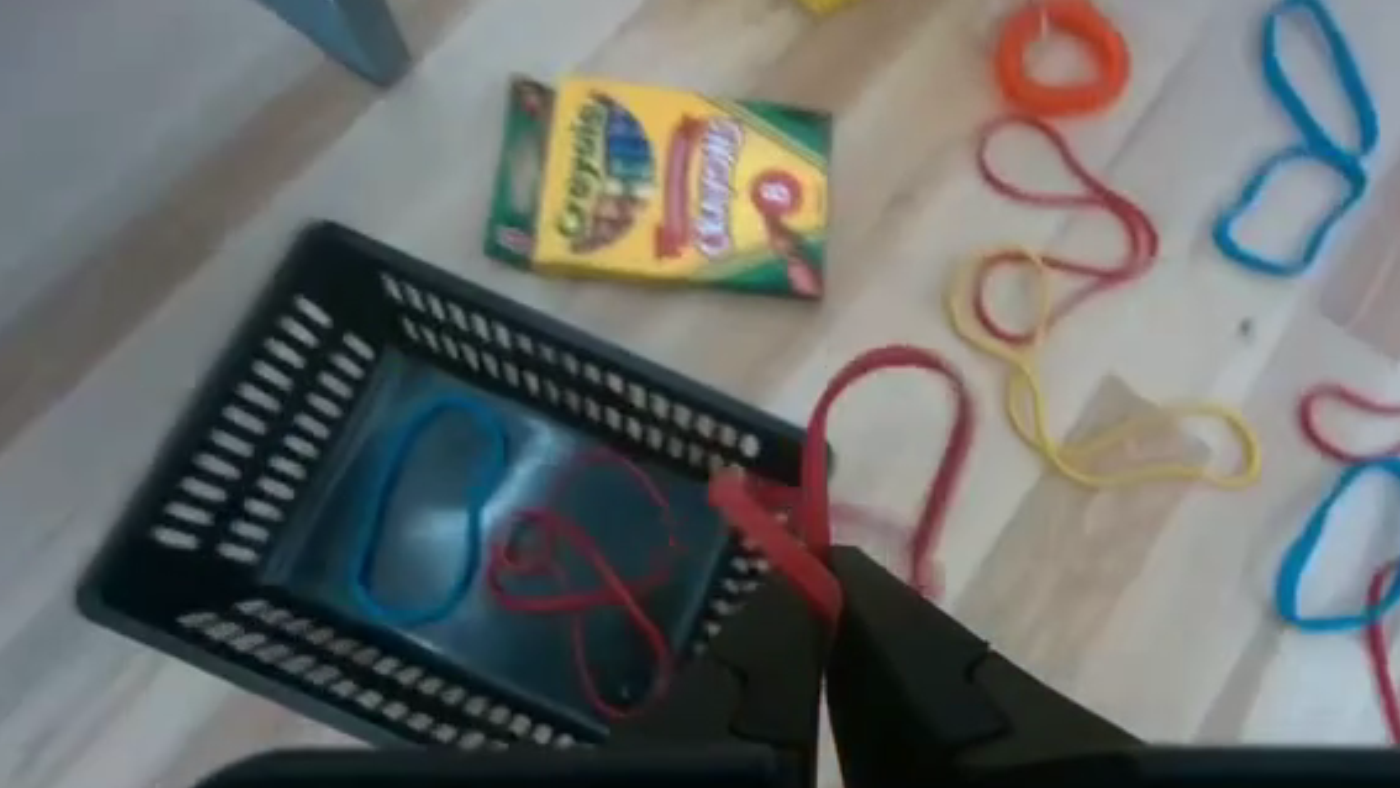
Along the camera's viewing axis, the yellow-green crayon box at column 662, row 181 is 0.27 m out.
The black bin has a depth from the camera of 0.24 m.
